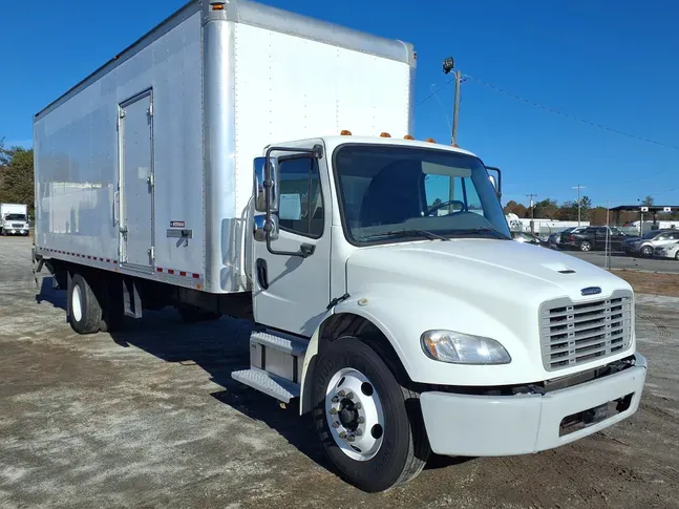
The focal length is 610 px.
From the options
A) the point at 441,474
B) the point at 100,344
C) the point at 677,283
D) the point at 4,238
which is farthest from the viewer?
the point at 4,238

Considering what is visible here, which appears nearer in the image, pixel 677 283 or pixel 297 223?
pixel 297 223

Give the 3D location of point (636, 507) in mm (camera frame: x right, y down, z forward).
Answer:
(1893, 1612, 3914)

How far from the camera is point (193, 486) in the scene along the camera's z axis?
4.18 m

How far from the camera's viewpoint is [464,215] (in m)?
4.93

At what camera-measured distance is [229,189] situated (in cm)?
545

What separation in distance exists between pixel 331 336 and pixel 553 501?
182cm

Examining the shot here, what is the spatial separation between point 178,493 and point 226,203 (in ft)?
8.13

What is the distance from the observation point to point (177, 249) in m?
6.10

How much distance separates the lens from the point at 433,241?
4475 mm

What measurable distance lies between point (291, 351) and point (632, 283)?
1571 cm

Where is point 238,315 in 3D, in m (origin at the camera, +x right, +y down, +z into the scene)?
(-1.02, 0.62, 6.17)

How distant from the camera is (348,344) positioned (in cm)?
407

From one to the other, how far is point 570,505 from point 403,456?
1182 millimetres

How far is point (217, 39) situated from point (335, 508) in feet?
13.1

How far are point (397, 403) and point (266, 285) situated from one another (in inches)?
76.8

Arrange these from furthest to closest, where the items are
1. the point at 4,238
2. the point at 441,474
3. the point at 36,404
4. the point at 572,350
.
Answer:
the point at 4,238 → the point at 36,404 → the point at 441,474 → the point at 572,350

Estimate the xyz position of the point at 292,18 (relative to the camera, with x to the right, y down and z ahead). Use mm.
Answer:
(-456, -2277, 5873)

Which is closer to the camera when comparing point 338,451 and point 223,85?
point 338,451

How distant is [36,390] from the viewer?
6.54 metres

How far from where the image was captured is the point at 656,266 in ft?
87.5

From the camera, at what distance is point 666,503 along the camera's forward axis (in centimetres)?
397

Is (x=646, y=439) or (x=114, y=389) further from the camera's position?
(x=114, y=389)
